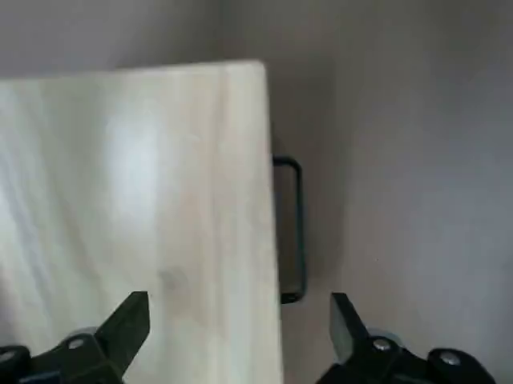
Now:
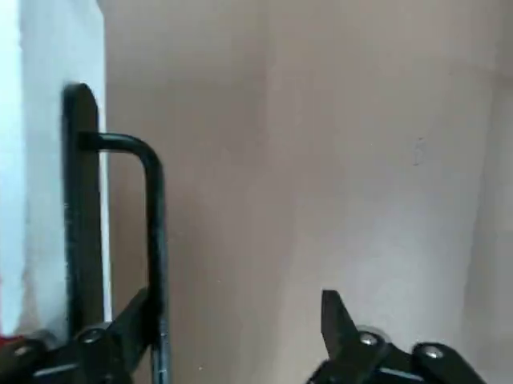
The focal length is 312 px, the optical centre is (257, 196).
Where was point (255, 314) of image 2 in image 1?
[413, 235]
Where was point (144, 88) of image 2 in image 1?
[359, 92]
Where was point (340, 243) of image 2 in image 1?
[475, 194]
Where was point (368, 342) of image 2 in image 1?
on the gripper
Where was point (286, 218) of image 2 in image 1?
[441, 177]
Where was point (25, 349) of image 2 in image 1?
on the gripper
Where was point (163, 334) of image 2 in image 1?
moved
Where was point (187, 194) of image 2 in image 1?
[380, 161]
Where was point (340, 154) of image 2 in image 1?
[486, 134]
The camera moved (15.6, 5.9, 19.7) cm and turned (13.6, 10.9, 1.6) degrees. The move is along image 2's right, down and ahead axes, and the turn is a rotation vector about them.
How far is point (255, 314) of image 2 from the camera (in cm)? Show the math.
Match in image 1: (413, 235)
Lens distortion: small
Without the rotation = (413, 235) rotated by (-13.6, -10.9, -1.6) degrees = (353, 305)
Disparity in x = 353 − 255 = 98 px
Pixels from centre = 353 − 257 = 96 px
Depth = (focal length × move right − pixels from centre × move ahead) / disparity = (312 × 15.6 − 96 × 19.7) / 98 = (4867.2 − 1891.2) / 98 = 2976 / 98 = 30.4 cm
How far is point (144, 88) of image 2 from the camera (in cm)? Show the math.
Match in image 1: (359, 92)
Lens distortion: small
Without the rotation = (359, 92) rotated by (-13.6, -10.9, -1.6) degrees = (291, 171)
Disparity in x = 291 − 144 = 147 px
Pixels from centre = 291 − 257 = 34 px
Depth = (focal length × move right − pixels from centre × move ahead) / disparity = (312 × 15.6 − 34 × 19.7) / 147 = (4867.2 − 669.8) / 147 = 4197.4 / 147 = 28.6 cm
